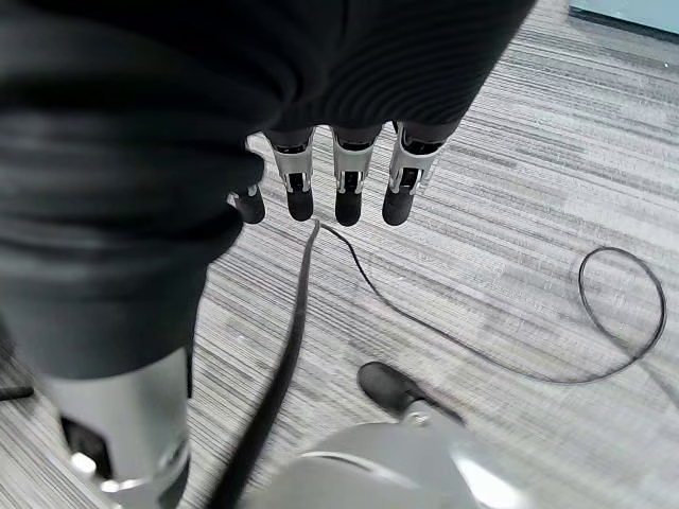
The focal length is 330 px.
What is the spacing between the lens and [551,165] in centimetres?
62.2

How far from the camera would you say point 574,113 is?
636 millimetres

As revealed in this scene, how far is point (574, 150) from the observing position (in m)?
0.619

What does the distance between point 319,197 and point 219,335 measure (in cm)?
35.1

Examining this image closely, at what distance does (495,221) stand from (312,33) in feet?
2.120

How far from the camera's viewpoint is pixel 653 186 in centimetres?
57.6

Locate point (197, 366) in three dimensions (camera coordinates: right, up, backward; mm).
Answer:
(-250, -192, -684)

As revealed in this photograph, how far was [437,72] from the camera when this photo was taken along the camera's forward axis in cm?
7.5

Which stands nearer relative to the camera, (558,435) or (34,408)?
(558,435)

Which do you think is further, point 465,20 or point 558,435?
point 558,435

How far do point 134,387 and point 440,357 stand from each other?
22.85 inches

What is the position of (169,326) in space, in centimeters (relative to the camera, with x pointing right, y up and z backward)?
(-3.1, -1.1, -6.9)

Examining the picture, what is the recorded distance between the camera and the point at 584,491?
502 mm

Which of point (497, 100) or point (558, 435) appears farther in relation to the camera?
point (497, 100)

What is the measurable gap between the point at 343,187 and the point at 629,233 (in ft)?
2.082

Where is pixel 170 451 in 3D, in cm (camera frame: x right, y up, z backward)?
(-3.7, -4.4, -8.2)

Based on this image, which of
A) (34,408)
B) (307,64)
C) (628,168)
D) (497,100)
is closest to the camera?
(307,64)

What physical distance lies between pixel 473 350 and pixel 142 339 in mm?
598

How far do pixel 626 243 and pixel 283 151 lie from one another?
0.672 m

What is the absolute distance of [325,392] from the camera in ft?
2.005

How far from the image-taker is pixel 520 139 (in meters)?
0.646

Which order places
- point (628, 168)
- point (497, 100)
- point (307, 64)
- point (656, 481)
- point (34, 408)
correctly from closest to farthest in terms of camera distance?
point (307, 64)
point (656, 481)
point (628, 168)
point (497, 100)
point (34, 408)

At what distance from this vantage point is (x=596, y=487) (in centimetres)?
50.0
